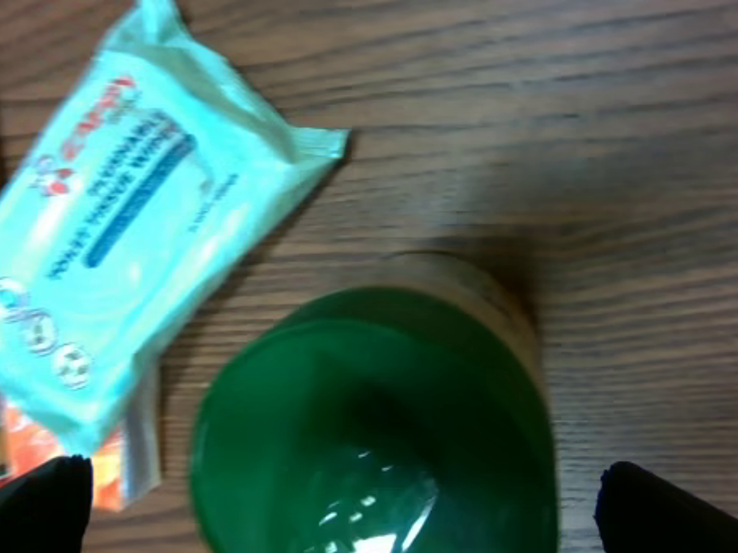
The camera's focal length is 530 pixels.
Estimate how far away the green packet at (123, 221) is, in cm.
16.2
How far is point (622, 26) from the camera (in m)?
0.137
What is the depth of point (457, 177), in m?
0.156
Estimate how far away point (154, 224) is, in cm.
15.4
